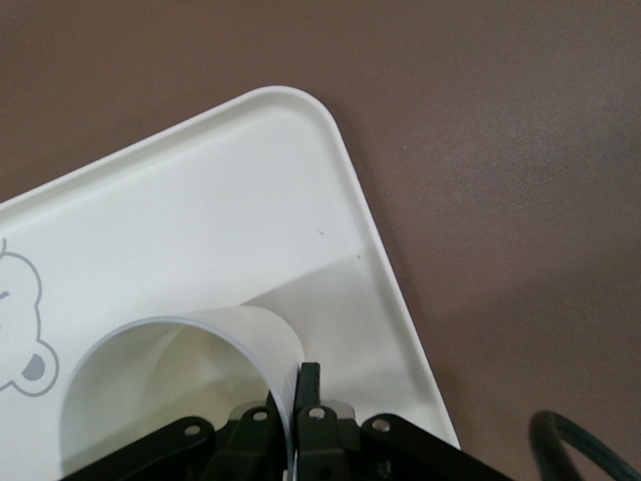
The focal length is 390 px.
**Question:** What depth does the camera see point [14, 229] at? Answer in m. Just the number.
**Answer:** 0.213

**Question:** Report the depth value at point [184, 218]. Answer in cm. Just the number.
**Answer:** 20.1

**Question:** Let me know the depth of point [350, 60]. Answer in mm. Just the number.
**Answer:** 194

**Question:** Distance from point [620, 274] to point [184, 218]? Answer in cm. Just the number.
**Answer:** 21.2

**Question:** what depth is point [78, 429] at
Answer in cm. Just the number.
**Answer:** 13.8

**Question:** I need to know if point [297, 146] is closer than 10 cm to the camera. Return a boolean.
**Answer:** false

